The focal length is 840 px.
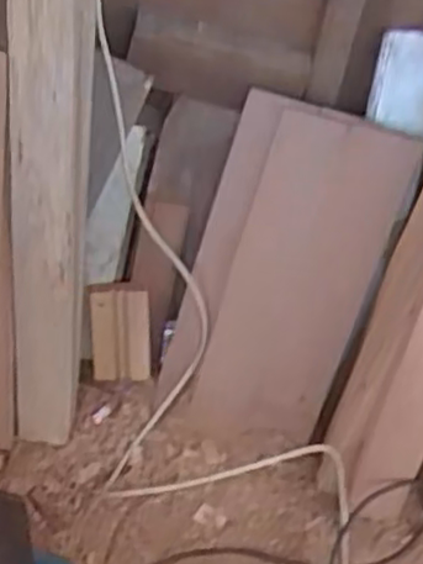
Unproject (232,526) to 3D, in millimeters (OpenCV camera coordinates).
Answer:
(36, 423, 1438)

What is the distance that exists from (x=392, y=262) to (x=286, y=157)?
251 mm

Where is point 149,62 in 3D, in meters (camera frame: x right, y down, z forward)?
(-0.103, -0.358, 1.393)

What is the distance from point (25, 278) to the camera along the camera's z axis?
1.300 meters

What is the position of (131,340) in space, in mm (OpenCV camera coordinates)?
(-153, 111, 1582)

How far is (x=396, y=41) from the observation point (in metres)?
1.391

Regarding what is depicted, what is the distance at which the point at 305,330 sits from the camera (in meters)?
1.530

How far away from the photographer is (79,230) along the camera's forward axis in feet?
4.128

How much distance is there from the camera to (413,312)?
1367 millimetres

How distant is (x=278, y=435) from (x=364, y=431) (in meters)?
0.156

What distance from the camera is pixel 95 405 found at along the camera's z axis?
1575 mm

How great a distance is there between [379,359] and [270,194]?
0.341 meters

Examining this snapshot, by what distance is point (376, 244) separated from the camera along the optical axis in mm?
1478

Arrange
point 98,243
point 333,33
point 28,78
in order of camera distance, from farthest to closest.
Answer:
point 98,243 > point 333,33 > point 28,78

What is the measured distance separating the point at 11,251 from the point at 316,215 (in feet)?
1.762

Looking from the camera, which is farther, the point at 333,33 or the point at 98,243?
the point at 98,243

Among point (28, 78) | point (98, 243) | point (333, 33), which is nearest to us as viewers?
point (28, 78)

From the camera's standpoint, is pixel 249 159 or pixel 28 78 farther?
pixel 249 159

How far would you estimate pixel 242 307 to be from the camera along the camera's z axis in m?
1.554

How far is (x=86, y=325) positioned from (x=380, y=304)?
0.541 m

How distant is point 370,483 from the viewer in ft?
4.710

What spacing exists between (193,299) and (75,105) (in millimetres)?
485

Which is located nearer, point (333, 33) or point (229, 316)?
point (333, 33)
